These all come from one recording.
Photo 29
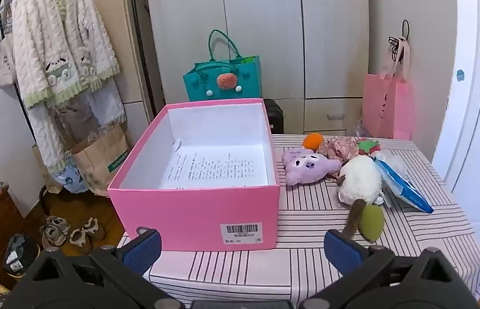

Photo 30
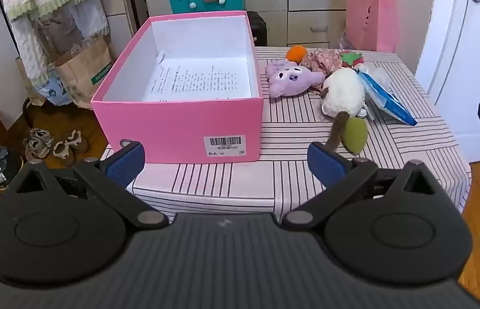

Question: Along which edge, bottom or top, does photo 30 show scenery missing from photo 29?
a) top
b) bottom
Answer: b

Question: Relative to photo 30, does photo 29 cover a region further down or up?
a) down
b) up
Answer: b

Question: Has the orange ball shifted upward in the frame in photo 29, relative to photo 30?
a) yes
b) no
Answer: b

